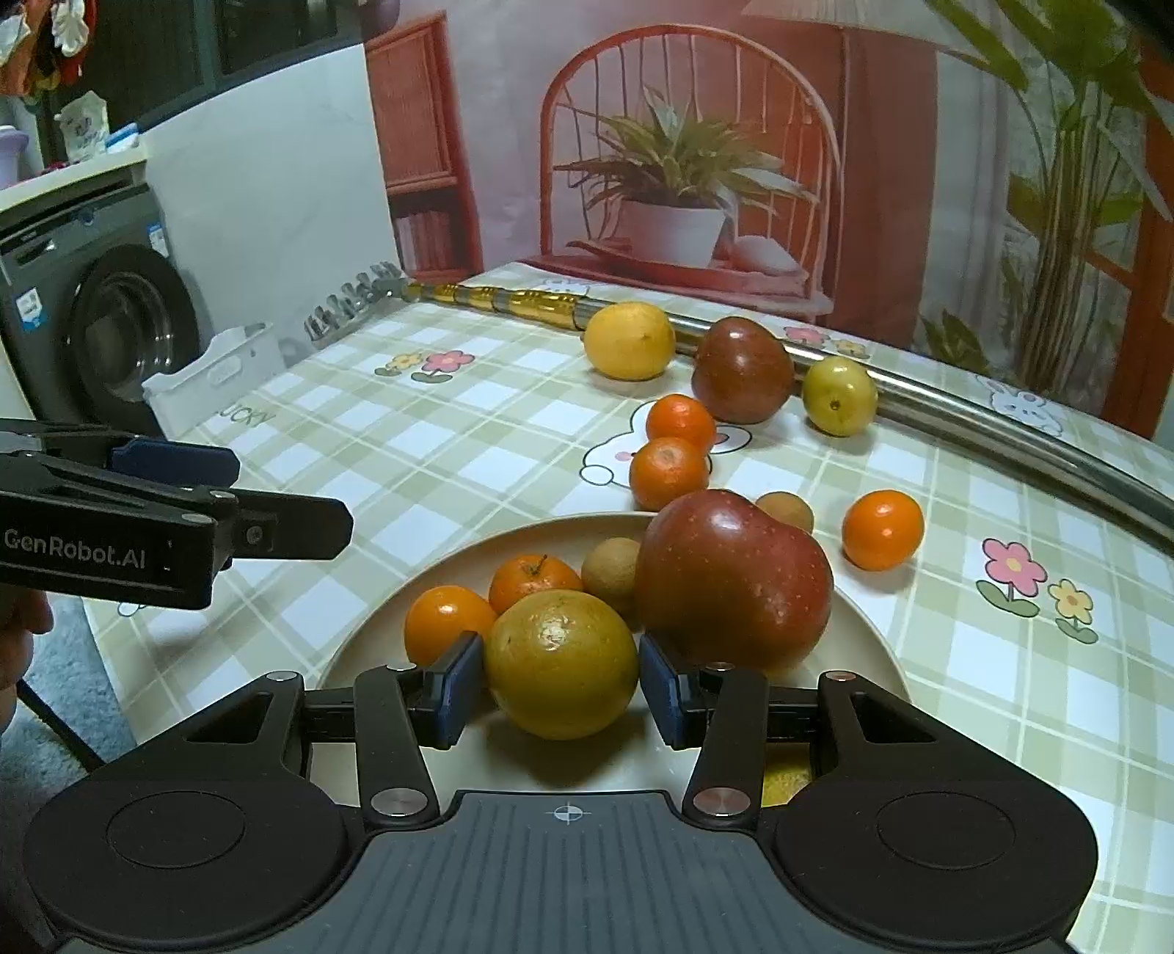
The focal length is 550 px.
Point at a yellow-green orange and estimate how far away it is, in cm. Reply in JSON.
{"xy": [561, 664], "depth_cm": 12.8}
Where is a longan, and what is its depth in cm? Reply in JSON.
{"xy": [613, 572], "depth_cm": 20.1}
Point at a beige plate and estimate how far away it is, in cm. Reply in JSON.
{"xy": [866, 631], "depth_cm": 16.6}
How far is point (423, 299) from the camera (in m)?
0.56
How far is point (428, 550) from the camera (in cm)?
25.8
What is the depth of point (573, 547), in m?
0.22
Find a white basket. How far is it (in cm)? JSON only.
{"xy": [213, 374], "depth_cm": 99.0}
